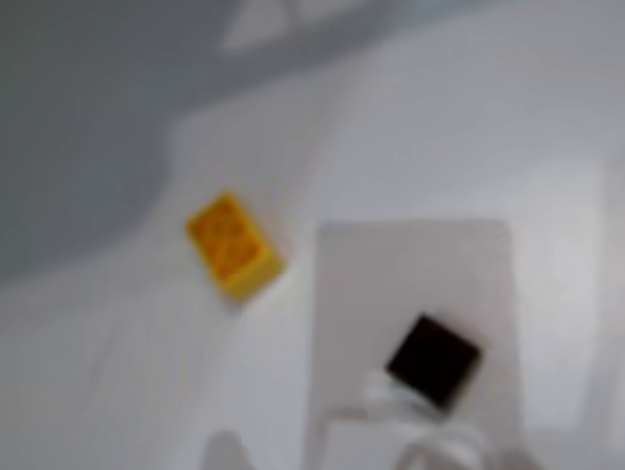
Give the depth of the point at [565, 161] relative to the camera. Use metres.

0.158 metres

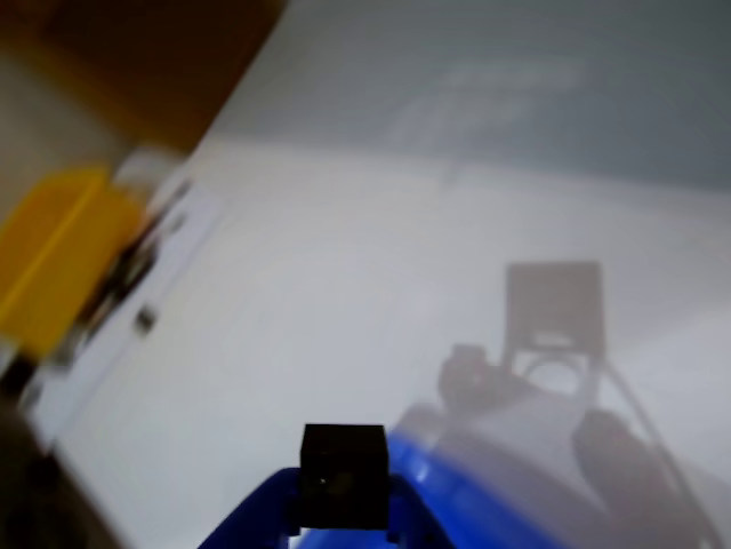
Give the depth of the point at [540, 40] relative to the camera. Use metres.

0.273 metres

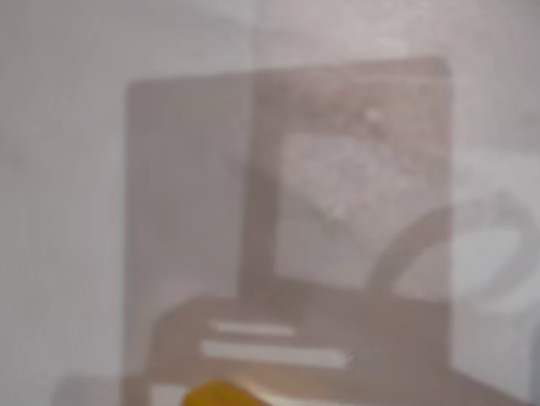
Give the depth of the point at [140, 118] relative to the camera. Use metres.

0.105 metres

